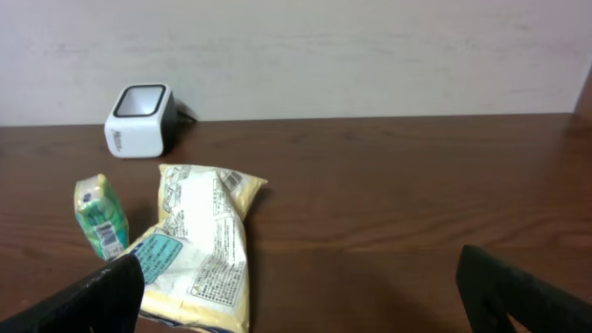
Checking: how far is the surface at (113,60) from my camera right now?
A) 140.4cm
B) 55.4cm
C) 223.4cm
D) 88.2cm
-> B
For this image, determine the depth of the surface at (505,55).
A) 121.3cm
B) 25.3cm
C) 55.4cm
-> C
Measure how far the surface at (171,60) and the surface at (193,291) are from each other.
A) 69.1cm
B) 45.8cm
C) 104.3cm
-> B
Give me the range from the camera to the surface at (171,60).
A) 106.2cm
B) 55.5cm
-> B
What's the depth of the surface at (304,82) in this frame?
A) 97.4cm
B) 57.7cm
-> B
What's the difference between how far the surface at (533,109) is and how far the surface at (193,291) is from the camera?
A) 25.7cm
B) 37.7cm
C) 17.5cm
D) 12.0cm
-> B
